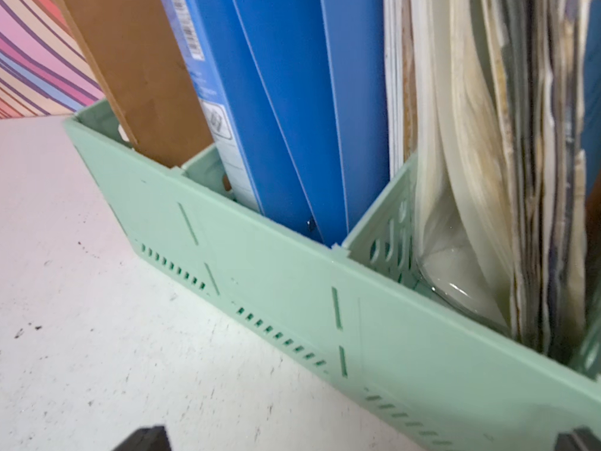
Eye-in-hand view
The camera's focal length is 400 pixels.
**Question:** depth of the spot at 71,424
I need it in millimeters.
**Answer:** 206 millimeters

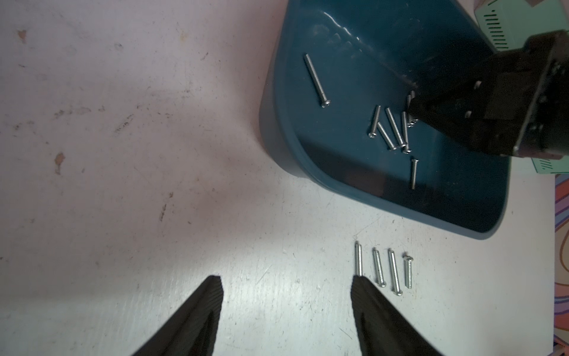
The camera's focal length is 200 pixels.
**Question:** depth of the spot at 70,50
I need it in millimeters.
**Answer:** 110 millimeters

